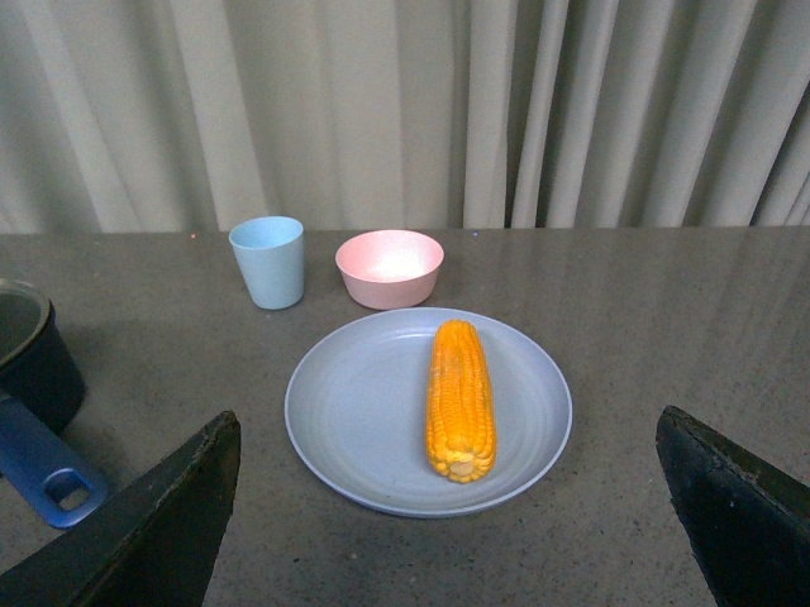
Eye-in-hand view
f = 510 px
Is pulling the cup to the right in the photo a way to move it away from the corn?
no
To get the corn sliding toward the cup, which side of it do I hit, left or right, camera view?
right
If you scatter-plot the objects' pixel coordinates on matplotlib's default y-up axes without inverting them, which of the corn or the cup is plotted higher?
the corn
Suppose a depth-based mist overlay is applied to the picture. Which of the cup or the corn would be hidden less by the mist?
the corn
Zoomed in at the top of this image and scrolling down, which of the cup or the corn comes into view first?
the cup
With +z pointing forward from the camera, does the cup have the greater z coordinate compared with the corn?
yes
